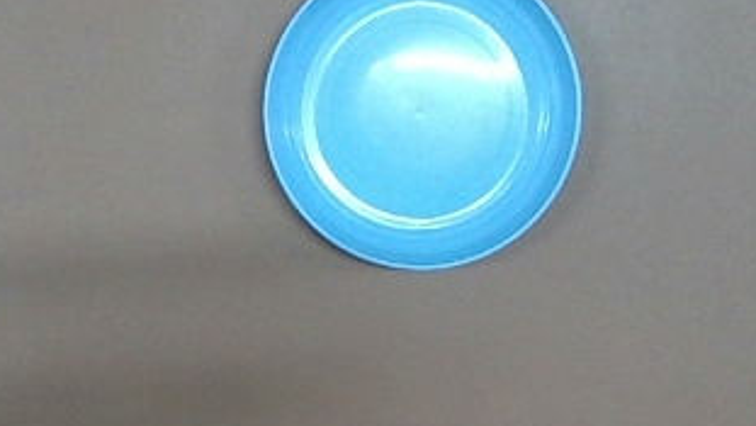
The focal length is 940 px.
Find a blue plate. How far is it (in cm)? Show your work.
Pixel: (424, 91)
Edge pixels: (266, 109), (579, 109)
Size in pixels = 579 - 266 = 313 px
Actual size ≈ 19.6 cm
Distance from the camera = focal length * actual size / size in pixels = 940 * 19.6 / 313 = 58.9 cm
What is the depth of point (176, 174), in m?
0.620
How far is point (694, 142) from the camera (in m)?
0.605
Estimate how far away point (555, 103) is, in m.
0.593
